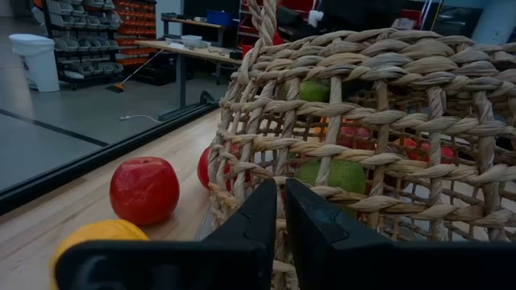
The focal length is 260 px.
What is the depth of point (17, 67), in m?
3.434
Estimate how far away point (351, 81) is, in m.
0.119
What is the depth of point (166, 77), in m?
3.806
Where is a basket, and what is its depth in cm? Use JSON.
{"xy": [430, 104], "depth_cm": 10.5}
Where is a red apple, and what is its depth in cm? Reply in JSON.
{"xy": [143, 188], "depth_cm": 29.8}
